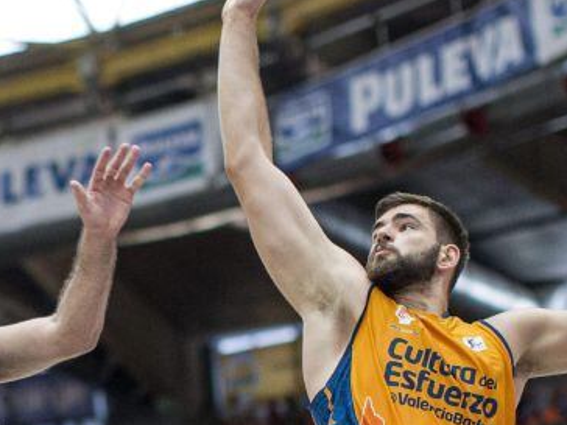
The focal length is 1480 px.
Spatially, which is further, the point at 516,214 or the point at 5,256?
the point at 516,214

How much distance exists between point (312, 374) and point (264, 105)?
0.87 metres

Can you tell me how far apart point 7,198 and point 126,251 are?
6.98 meters

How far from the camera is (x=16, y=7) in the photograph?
74.2 feet

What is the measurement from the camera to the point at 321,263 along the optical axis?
166 inches

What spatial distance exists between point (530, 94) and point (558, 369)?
13229 millimetres

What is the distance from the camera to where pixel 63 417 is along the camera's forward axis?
31997 mm

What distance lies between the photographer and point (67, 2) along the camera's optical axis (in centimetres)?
2246

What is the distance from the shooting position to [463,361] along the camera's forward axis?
13.6 feet

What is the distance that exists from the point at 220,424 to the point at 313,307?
25.8 m

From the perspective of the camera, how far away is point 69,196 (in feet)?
66.9

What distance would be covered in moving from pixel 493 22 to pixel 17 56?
32.4ft

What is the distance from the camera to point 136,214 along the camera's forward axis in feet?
68.7

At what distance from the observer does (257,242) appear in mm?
4225

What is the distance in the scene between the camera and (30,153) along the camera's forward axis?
20.7 m

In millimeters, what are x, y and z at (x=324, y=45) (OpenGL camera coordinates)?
(635, 2565, -22811)

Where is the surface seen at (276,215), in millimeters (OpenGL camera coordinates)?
(-20, -9, -4200)

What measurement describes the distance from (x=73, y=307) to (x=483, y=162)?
18.1 metres

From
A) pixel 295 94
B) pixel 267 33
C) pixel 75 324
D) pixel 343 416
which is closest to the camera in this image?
pixel 343 416

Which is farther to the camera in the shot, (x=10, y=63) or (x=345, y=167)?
(x=10, y=63)

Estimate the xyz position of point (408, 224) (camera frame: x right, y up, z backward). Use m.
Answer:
(0.37, -0.04, -4.39)

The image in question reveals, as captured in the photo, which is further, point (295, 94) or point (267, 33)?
point (267, 33)

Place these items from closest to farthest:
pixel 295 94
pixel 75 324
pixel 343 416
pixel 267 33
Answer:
pixel 343 416, pixel 75 324, pixel 295 94, pixel 267 33
